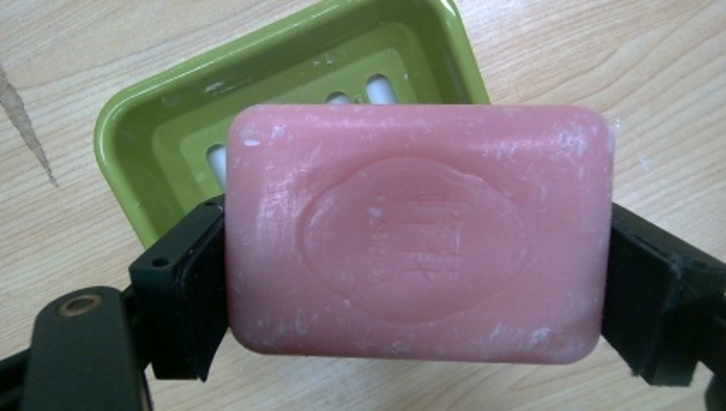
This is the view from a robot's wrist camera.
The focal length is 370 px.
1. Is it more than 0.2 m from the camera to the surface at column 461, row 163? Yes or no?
No.
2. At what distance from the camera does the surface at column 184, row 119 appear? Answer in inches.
Somewhere near 5.4 in.
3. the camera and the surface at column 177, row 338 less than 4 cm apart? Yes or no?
No.
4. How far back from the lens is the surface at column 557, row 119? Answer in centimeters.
It's 6.6 cm away.
